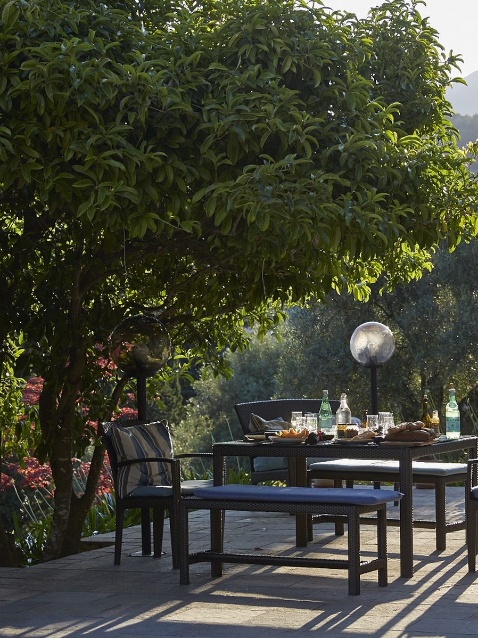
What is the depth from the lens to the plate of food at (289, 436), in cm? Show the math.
Edges: (268, 438), (307, 438)
True size across the line of sight: about 21.9 cm
Apparent size = 307 - 268 = 39 px
Focal length: about 970 px
Distance = focal length * true size / apparent size = 970 * 21.9 / 39 = 544.7 cm
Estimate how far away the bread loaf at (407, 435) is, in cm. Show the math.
Edges: (385, 436), (435, 434)
True size across the line of sight: about 27.4 cm
Apparent size = sqrt((435 - 385)^2 + (436 - 434)^2) = 50 px
Distance = focal length * true size / apparent size = 970 * 27.4 / 50 = 531.6 cm
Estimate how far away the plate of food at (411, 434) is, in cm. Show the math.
Edges: (385, 435), (436, 435)
True size across the line of sight: about 28.1 cm
Apparent size = 436 - 385 = 51 px
Distance = focal length * true size / apparent size = 970 * 28.1 / 51 = 534.5 cm
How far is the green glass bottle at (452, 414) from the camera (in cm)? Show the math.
Edges: (451, 382), (453, 438)
True size across the line of sight: about 34.4 cm
Apparent size = sqrt((453 - 451)^2 + (438 - 382)^2) = 56 px
Distance = focal length * true size / apparent size = 970 * 34.4 / 56 = 595.9 cm
